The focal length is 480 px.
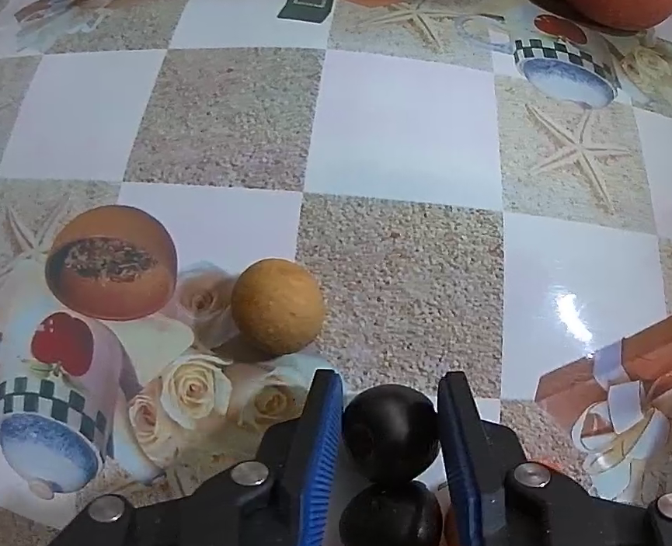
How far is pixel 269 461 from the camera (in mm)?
91

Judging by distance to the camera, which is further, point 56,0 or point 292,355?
point 56,0

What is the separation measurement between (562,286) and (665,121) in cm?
10.4

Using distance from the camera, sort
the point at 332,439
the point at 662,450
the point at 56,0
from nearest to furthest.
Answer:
the point at 332,439 → the point at 662,450 → the point at 56,0

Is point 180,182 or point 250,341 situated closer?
point 250,341

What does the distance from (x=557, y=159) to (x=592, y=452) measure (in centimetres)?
10.5

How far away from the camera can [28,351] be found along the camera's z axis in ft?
0.462

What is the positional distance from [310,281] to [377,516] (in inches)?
2.56

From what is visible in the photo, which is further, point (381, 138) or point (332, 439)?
point (381, 138)

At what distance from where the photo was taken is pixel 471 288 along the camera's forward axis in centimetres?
14.6

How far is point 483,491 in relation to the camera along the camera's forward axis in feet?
0.244

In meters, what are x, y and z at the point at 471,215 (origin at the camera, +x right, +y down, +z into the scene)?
(0.045, -0.019, 0.152)

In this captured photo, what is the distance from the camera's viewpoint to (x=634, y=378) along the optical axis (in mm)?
137

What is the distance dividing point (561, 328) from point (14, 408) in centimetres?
18.9

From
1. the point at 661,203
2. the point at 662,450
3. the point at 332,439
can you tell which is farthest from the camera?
the point at 661,203

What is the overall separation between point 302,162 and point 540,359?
0.101 m

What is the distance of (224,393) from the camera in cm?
13.8

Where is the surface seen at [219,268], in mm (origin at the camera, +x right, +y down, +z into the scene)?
(-37, -1, 149)

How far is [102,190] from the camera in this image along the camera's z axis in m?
0.157

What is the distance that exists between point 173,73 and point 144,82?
1.3cm

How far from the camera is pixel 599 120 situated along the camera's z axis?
16.6 centimetres

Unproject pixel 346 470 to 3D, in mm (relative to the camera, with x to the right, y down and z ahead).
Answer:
(2, 58, 131)

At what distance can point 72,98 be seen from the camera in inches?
6.63
